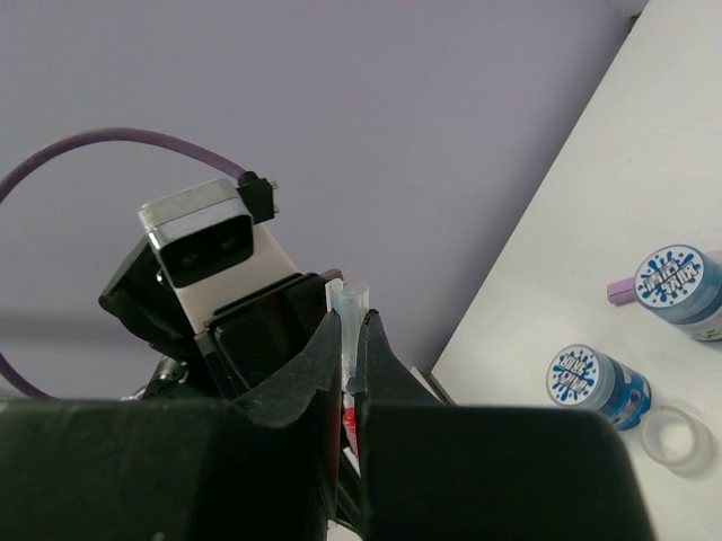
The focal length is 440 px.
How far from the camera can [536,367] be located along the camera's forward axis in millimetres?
558

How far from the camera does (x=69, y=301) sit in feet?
2.118

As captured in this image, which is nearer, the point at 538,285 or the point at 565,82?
the point at 538,285

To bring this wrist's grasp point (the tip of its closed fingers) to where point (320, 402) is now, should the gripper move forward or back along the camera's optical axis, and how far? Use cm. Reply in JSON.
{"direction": "back", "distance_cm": 7.2}

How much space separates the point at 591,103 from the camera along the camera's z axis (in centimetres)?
70.7

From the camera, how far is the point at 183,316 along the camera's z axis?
26.5 cm

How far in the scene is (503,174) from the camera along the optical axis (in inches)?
30.06

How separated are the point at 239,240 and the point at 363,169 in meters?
0.521

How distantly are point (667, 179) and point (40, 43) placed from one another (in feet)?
2.624

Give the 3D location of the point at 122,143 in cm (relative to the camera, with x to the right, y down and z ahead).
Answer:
(-34.8, -17.3, 61.4)

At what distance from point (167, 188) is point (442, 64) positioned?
1.517 ft

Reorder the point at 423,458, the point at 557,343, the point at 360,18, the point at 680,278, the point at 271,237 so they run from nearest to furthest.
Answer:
the point at 423,458, the point at 271,237, the point at 680,278, the point at 557,343, the point at 360,18

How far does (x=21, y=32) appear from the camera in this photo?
0.562 metres

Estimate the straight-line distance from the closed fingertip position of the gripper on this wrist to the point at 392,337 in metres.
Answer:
0.646

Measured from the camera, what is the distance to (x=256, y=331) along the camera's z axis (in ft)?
0.667

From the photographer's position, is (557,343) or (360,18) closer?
(557,343)

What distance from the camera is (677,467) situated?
36.6 centimetres

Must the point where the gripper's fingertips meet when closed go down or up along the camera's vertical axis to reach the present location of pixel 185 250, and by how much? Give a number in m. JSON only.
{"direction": "up", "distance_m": 0.026}

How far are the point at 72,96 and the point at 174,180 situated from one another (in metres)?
0.165

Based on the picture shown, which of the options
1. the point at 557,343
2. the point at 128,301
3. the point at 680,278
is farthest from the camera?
the point at 557,343

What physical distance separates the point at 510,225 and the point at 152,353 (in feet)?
2.075

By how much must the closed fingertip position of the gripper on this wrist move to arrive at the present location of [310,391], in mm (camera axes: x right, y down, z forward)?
(-5, 4, -67)

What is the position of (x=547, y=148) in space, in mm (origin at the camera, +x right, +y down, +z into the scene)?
(310, -209, 771)

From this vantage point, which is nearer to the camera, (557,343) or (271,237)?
(271,237)

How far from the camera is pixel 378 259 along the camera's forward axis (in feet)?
2.449

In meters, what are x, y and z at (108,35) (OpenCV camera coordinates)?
(-0.350, -0.310, 0.584)

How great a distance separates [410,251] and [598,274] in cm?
30.6
